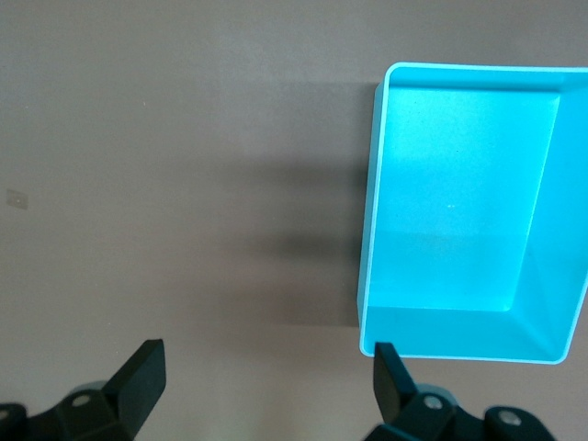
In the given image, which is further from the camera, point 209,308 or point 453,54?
point 209,308

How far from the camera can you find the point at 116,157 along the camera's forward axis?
0.462 meters

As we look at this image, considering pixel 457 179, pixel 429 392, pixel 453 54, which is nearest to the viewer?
pixel 429 392

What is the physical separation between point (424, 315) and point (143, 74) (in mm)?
483

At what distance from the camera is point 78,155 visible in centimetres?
46.3

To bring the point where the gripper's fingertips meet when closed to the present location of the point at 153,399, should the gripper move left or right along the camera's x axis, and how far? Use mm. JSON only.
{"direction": "left", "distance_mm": 46}

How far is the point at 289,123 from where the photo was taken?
0.444m

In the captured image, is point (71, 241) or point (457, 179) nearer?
point (457, 179)

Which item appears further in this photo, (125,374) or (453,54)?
(453,54)

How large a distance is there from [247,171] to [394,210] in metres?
0.201

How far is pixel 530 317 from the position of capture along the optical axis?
0.468m

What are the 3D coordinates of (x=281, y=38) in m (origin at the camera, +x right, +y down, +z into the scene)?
(-0.017, -0.217, 0.416)

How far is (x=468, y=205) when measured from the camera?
1.532ft

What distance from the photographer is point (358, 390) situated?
1.823ft

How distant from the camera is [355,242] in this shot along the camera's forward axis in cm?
48.6

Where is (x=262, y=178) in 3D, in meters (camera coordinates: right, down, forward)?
(-0.044, -0.056, 0.465)

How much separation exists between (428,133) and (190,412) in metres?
0.559

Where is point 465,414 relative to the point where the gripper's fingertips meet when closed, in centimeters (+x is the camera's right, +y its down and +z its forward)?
(6.3, -0.1, -5.6)

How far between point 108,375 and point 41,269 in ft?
0.642

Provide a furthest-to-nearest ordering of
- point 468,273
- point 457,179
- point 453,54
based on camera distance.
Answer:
point 468,273 → point 457,179 → point 453,54

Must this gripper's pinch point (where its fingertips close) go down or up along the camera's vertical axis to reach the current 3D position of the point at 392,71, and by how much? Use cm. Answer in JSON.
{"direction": "up", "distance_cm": 20.5}

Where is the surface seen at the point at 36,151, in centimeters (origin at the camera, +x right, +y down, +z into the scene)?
(-34.2, -9.3, 46.3)

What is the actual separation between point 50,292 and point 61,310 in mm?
31

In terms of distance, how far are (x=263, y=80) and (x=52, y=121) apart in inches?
10.89

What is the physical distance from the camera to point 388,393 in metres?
0.125

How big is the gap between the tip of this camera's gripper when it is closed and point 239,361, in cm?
42.0

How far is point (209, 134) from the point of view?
45.0 centimetres
